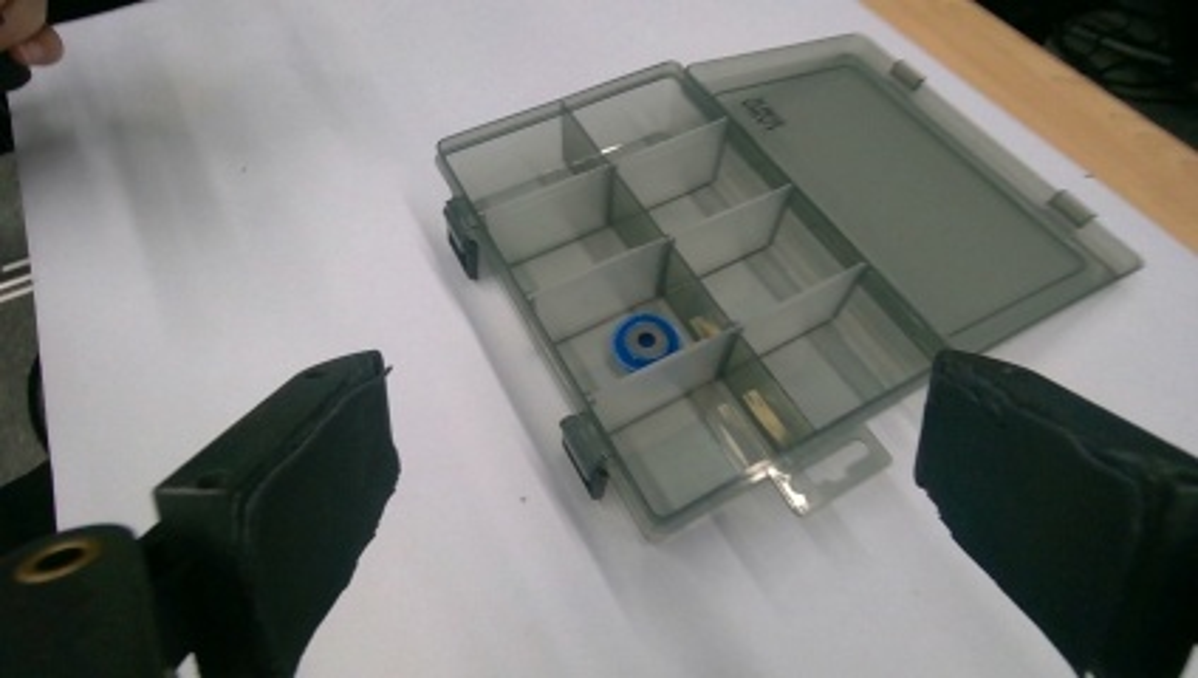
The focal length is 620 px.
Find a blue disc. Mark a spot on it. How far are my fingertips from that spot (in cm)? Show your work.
Where the fingertips would meet: pixel (646, 374), depth ~ 11.2 cm
Blue disc: pixel (645, 340), depth ~ 26.8 cm
Ahead = object depth - fingertip depth = 26.8 - 11.2 = 15.6 cm
Right of the fingertips ~ 1.2 cm
Down from the fingertips ~ -0.6 cm
Distance = sqrt(ahead**2 + right**2 + down**2) = sqrt(15.6**2 + 1.2**2 + (-0.6)**2) = 15.7 cm
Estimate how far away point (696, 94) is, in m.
0.305
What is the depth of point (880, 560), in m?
0.228
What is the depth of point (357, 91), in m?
0.357
